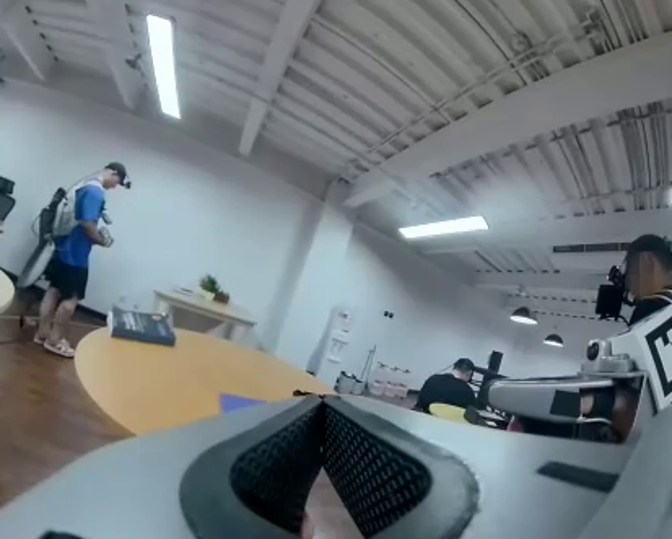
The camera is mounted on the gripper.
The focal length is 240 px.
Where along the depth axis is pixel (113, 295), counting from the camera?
2.37 metres
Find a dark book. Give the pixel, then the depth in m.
(144, 326), 0.79 metres
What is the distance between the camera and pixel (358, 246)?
4.06 metres
